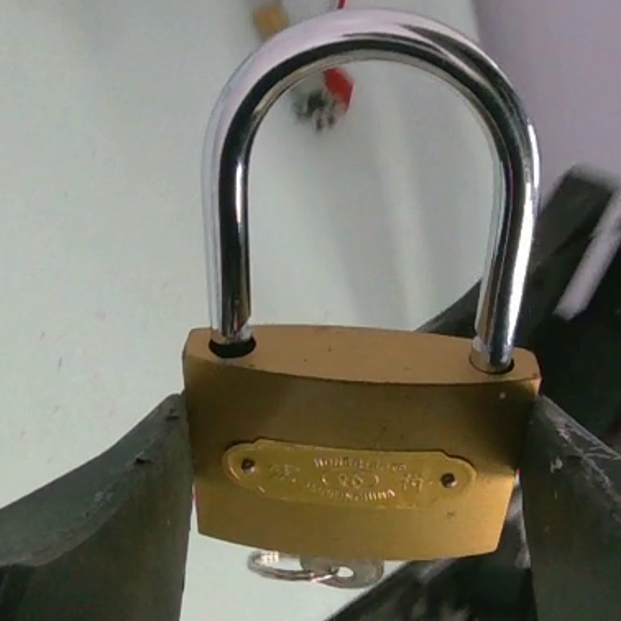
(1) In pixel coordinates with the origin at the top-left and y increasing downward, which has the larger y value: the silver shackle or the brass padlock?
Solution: The brass padlock
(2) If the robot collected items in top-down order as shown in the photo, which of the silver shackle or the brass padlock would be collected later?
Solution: The brass padlock
